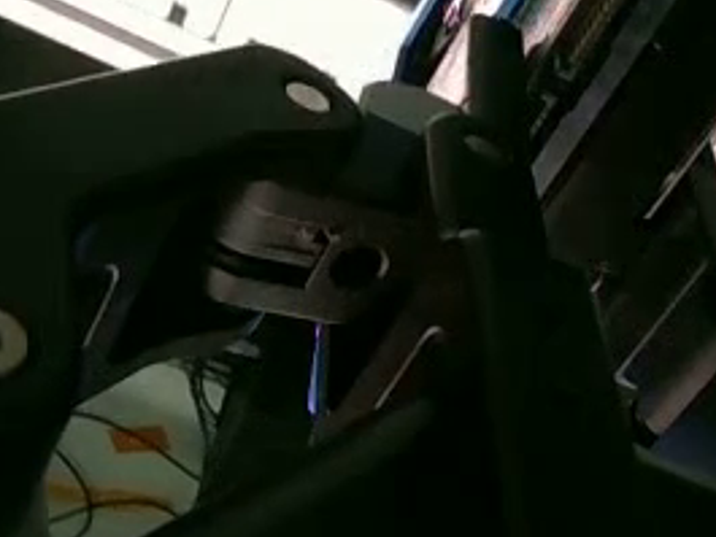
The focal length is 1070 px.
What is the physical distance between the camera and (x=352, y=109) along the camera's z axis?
0.114 m

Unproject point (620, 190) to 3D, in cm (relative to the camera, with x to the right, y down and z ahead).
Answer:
(3.3, -1.0, 13.2)

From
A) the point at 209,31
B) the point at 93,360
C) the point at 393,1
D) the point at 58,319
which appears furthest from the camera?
the point at 209,31

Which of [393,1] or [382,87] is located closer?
[382,87]

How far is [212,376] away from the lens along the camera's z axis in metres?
1.593

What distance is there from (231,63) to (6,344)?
0.045 metres

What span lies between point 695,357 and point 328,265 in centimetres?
4.4

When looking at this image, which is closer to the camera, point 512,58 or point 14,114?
point 14,114

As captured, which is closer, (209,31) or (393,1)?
(393,1)

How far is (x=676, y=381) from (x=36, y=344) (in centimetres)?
7.5

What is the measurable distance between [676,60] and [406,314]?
5.0 centimetres

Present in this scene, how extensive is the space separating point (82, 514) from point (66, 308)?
183.8cm

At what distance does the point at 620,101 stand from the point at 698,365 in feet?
0.112

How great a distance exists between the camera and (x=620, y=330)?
0.435 ft

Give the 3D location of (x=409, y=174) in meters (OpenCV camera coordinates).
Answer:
(0.006, -0.010, 0.116)

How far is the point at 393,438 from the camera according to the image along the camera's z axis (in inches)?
3.31

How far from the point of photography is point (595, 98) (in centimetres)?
13.1

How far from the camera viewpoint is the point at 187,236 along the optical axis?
10.5 cm

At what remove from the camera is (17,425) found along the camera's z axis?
2.81 inches

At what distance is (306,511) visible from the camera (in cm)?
7.6

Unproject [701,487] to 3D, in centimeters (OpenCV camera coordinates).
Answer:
(2.9, 1.9, 8.9)

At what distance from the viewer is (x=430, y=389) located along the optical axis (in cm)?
9.4

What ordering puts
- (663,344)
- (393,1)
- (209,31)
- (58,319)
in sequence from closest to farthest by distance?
(58,319)
(663,344)
(393,1)
(209,31)
